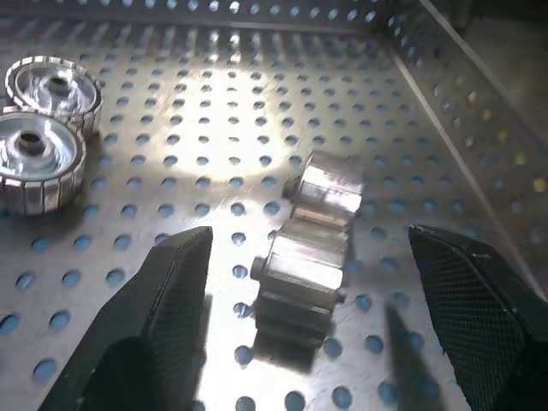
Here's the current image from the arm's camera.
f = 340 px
- nearer item, pixel (x=350, y=68) vs pixel (x=112, y=177): Pixel (x=112, y=177).
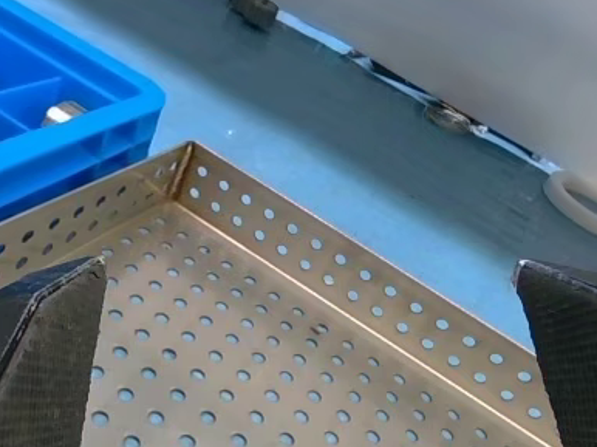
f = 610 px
- nearer item, pixel (x=300, y=418) vs pixel (x=593, y=39): Pixel (x=300, y=418).
